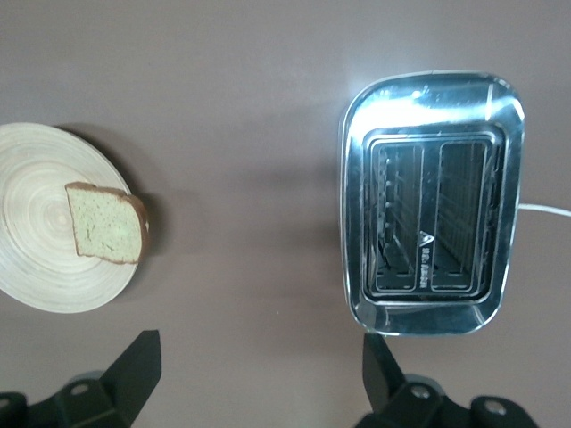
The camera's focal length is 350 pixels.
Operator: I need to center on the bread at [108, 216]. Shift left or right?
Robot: Left
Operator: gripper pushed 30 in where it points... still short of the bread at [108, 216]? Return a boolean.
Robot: False
